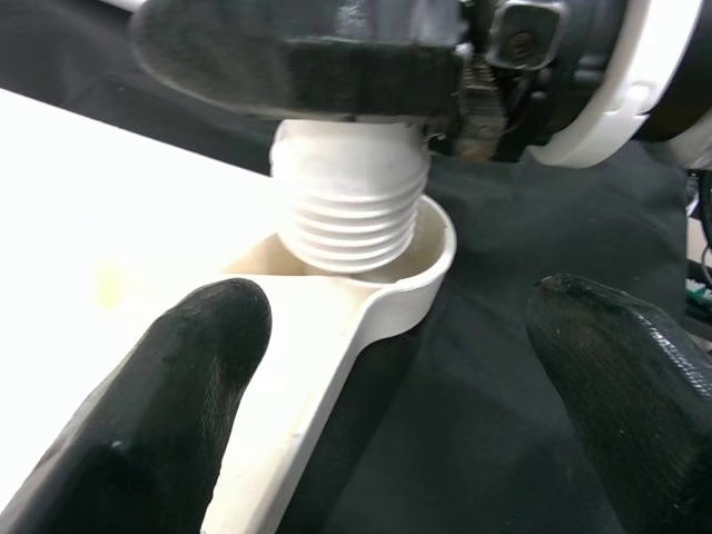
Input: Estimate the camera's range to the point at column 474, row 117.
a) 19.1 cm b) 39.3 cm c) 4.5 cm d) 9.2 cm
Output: d)
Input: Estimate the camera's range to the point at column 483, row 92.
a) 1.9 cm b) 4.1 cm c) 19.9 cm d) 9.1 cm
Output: d)
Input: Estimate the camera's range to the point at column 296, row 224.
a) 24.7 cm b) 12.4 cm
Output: b)
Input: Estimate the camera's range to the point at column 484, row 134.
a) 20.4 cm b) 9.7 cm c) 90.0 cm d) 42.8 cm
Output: b)
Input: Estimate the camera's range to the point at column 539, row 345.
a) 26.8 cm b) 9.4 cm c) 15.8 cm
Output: b)
